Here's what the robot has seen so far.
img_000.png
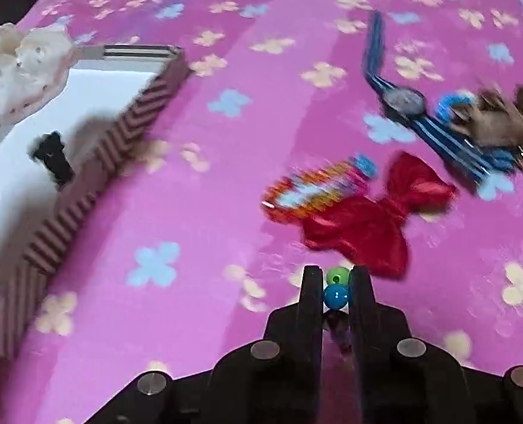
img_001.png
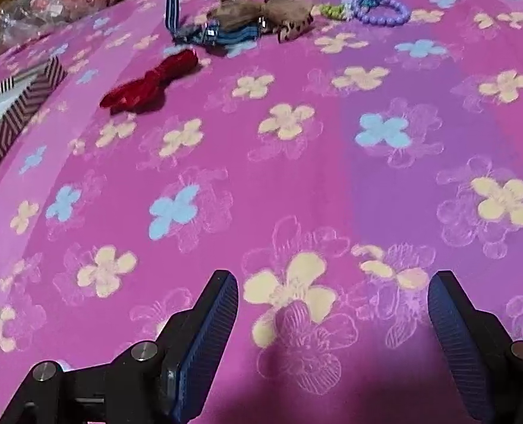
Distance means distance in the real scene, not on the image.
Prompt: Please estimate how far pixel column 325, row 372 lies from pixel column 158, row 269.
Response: Around 11.0 cm

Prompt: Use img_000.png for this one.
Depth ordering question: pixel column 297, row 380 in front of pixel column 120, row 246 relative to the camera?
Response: Yes

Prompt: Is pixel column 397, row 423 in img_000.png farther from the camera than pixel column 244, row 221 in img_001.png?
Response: No

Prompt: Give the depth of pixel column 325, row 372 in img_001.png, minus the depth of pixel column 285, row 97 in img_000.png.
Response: -18.1 cm

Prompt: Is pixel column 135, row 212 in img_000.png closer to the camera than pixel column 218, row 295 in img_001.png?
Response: No

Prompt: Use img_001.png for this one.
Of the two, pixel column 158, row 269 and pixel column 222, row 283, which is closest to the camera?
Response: Pixel column 222, row 283

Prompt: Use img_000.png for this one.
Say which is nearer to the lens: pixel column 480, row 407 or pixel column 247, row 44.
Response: Pixel column 480, row 407

